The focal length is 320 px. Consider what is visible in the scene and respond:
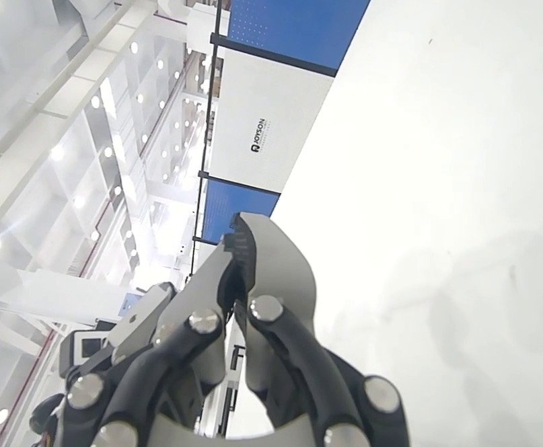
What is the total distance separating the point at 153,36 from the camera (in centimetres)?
662.1

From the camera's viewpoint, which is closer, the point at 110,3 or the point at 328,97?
the point at 328,97

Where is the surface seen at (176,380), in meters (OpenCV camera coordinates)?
(-0.025, 0.042, 0.076)

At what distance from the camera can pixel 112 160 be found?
6254 mm

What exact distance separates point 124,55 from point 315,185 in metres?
6.256

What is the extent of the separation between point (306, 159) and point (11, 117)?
5.737m

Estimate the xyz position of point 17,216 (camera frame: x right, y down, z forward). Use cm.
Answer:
(-407.7, -12.1, 444.1)

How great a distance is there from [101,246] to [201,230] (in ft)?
11.936

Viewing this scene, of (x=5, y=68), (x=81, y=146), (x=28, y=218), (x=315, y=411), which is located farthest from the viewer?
(x=81, y=146)

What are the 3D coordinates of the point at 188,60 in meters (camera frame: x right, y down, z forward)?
(-2.016, -3.887, 7.357)

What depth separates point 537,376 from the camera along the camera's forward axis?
99 millimetres

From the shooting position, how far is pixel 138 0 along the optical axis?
578.4 cm

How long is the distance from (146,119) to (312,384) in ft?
25.244

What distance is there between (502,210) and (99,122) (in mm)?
6728

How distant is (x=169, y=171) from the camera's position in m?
6.955

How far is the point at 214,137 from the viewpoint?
2824 millimetres

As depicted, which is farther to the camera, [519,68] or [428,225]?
[428,225]

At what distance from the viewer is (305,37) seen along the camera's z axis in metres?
2.180

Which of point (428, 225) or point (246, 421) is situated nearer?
point (428, 225)

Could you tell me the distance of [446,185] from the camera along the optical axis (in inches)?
6.57

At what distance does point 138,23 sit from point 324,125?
670.0 cm

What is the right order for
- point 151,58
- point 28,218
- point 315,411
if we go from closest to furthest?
point 315,411 → point 28,218 → point 151,58

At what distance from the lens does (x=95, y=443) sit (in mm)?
54
